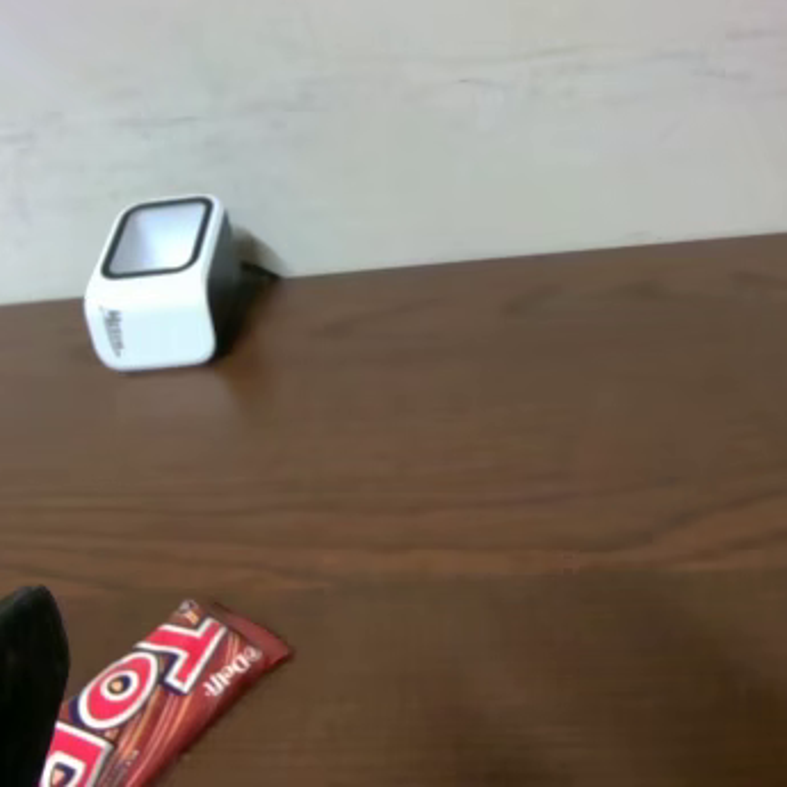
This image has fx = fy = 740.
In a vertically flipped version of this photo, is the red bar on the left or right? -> left
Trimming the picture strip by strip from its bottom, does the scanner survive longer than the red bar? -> yes
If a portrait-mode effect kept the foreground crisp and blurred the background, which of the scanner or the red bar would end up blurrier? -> the scanner
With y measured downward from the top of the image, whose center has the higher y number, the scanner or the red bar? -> the red bar
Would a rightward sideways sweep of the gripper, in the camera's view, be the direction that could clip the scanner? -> no
